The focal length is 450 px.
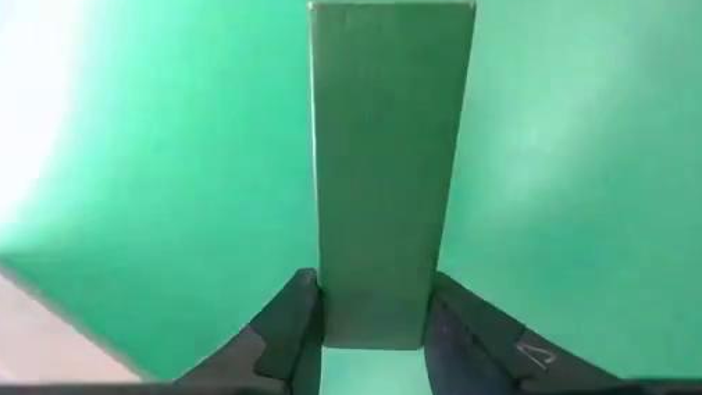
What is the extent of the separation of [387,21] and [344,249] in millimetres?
42

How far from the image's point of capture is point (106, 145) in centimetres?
21.2

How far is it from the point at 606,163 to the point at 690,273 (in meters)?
0.05

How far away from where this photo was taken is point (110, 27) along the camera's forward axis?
8.16 inches

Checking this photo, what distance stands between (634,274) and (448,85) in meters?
0.14

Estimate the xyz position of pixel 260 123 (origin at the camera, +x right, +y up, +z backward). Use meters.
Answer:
(-0.039, 0.032, -0.194)

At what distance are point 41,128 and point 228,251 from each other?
0.12 meters

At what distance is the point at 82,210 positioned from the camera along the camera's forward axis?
8.56 inches

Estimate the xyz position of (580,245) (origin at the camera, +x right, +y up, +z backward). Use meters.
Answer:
(0.085, -0.018, -0.169)

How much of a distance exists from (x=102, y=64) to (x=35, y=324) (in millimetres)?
128

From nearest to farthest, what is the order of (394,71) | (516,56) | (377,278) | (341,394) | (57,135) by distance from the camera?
(394,71) < (377,278) < (516,56) < (341,394) < (57,135)

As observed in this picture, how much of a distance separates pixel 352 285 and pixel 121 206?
0.16 meters

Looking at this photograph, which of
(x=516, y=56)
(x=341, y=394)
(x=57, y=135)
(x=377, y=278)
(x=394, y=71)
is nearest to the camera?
(x=394, y=71)

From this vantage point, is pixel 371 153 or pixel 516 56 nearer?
pixel 371 153

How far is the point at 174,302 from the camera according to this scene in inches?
8.23

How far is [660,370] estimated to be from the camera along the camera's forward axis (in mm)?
166

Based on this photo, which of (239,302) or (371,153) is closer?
(371,153)

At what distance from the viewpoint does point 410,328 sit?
0.10 metres

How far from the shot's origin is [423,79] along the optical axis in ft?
0.23

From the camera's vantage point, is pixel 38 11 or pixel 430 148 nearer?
pixel 430 148

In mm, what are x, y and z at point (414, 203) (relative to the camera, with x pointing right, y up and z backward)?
(11, -1, -82)

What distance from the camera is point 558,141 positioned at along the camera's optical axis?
0.555 ft

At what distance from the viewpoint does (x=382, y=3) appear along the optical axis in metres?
0.07
